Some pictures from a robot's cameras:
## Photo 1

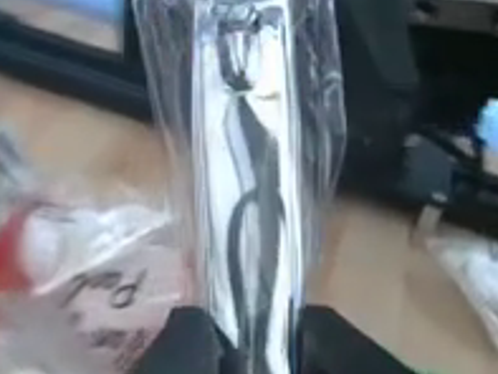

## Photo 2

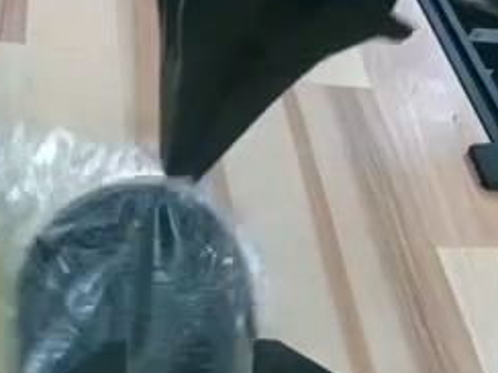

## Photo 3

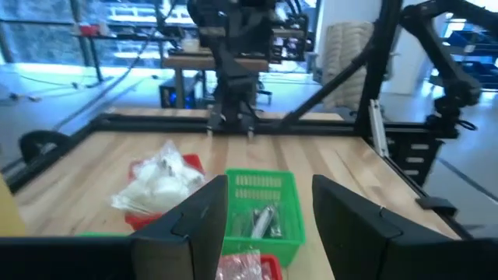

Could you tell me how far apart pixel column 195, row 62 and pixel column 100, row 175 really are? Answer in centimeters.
149.3 cm
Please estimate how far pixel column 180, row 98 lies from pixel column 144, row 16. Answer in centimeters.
290.1 cm
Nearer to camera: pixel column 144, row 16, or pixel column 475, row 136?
pixel column 475, row 136
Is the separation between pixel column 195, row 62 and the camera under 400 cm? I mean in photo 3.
yes
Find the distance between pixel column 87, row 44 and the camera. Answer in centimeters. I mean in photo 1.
70.7 cm
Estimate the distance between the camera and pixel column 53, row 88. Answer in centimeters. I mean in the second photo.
30.3 cm
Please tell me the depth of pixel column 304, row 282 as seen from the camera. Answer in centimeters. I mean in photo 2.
26.6 cm
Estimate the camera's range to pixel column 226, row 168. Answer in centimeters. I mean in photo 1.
10.8 cm
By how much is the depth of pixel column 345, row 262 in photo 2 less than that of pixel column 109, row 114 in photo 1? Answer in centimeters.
35.6 cm
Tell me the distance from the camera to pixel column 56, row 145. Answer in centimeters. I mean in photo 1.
57.0 cm
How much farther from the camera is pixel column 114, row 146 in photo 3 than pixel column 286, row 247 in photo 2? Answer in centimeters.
32.3 cm
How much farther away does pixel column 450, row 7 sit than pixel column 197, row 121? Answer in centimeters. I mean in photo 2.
24.0 cm
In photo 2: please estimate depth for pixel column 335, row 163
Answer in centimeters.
31.7 cm
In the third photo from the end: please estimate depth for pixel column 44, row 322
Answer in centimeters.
25.9 cm
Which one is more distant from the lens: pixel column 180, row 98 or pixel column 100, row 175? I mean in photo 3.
pixel column 180, row 98
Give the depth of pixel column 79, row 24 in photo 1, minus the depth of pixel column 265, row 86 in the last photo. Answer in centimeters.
-341.0 cm
